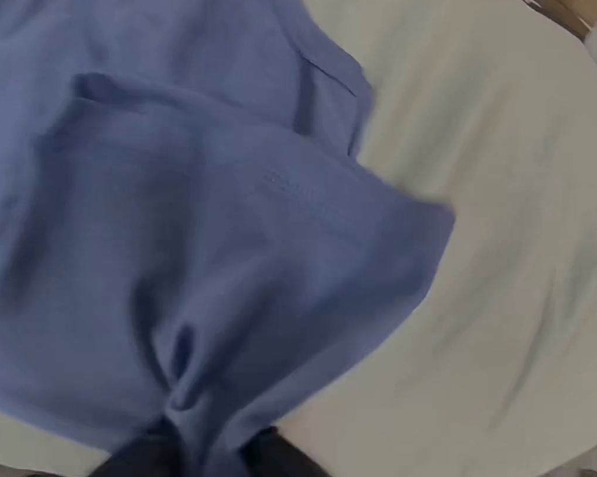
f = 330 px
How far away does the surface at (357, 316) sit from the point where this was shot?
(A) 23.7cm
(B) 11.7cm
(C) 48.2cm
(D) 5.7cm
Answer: (B)
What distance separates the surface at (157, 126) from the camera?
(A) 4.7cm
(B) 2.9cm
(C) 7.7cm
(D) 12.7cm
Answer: (D)
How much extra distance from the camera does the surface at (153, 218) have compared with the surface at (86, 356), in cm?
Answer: 2.1cm
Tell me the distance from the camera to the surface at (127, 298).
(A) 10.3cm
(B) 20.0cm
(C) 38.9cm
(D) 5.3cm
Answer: (A)
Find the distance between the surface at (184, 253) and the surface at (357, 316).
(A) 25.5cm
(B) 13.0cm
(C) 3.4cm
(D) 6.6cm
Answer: (D)
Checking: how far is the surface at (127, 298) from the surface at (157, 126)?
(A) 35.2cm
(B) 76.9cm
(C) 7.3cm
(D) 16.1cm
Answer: (C)
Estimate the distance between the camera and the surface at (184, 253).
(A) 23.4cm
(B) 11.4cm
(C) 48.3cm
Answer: (B)
